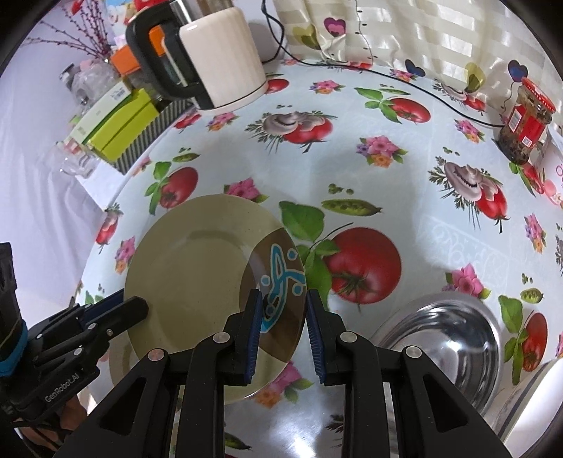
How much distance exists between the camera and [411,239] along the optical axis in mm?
169

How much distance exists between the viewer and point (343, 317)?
0.159 metres

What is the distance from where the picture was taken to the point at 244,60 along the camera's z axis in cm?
24.9

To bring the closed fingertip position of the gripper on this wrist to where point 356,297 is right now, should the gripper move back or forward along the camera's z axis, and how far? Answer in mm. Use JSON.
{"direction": "forward", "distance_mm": 34}

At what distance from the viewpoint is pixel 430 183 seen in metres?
0.184

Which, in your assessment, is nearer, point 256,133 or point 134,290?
point 134,290

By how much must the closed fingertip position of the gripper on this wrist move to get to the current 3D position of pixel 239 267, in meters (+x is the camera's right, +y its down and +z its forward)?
(-0.028, -0.018, 0.013)

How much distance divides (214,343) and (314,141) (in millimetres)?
238

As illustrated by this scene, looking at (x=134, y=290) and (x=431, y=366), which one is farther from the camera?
(x=134, y=290)

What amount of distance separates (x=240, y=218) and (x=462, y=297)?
165 mm

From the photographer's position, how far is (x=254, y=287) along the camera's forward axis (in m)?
0.133

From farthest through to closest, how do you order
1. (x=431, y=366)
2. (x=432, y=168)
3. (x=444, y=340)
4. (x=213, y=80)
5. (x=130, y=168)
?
1. (x=130, y=168)
2. (x=213, y=80)
3. (x=432, y=168)
4. (x=444, y=340)
5. (x=431, y=366)

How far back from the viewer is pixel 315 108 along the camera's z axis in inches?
10.58

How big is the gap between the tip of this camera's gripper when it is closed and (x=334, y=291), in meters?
0.058

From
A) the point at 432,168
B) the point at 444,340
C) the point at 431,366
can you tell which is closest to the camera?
the point at 431,366

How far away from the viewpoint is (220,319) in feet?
0.444

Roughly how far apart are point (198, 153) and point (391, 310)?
30.7 cm

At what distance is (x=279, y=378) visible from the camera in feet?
0.491

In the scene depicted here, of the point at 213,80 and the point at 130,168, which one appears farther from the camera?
the point at 130,168

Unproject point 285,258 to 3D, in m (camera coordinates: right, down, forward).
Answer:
(0.003, 0.011, 0.128)

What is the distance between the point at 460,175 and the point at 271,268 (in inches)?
9.36

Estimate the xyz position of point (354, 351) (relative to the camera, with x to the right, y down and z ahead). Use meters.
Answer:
(0.027, 0.041, 0.069)

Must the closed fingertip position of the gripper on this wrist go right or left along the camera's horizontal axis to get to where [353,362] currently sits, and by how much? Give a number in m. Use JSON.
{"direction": "right", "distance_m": 0.024}

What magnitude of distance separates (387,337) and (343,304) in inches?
2.09

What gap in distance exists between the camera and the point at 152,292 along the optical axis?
0.488ft

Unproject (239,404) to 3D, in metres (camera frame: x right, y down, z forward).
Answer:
(-0.036, 0.144, 0.146)

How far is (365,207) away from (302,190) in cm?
6.5
